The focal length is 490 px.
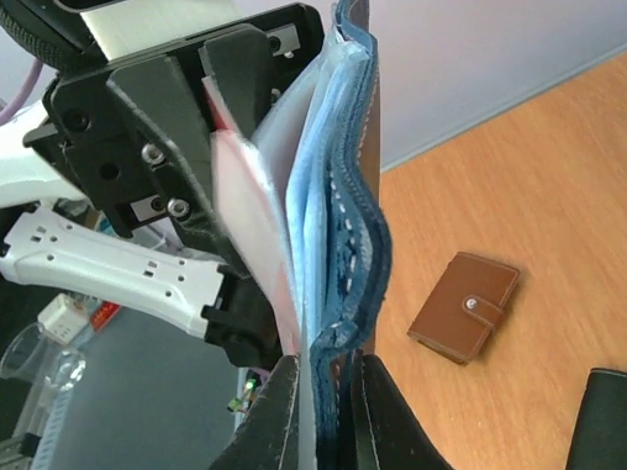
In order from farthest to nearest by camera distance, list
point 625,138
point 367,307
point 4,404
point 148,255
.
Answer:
1. point 4,404
2. point 625,138
3. point 148,255
4. point 367,307

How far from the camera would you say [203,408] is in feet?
1.98

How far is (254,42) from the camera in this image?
14.4cm

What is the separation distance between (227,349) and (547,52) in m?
0.56

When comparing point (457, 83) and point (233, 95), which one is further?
point (457, 83)

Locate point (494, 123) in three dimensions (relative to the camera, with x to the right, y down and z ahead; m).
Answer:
(0.235, -0.144, 0.616)

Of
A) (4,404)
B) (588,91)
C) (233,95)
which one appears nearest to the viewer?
(233,95)

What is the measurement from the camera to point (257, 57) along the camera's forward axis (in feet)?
0.46

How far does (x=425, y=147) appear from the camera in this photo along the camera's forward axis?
717mm

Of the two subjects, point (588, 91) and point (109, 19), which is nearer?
point (109, 19)

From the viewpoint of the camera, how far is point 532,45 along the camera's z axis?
62.3 centimetres

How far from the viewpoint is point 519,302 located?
18.16 inches

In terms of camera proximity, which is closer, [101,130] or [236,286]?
[101,130]

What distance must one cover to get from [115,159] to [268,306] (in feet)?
1.01

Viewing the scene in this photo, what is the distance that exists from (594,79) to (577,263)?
0.26 meters

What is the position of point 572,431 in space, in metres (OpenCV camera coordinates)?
(0.201, 0.153, 0.377)

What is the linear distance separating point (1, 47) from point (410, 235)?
55.0cm

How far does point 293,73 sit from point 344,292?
0.12 meters

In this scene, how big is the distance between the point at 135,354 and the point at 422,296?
0.46 metres

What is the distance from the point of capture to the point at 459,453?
0.41m

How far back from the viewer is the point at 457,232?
1.803 feet

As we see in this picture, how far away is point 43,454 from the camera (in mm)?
727

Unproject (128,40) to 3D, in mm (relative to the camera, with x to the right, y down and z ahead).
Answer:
(-61, -64, 158)
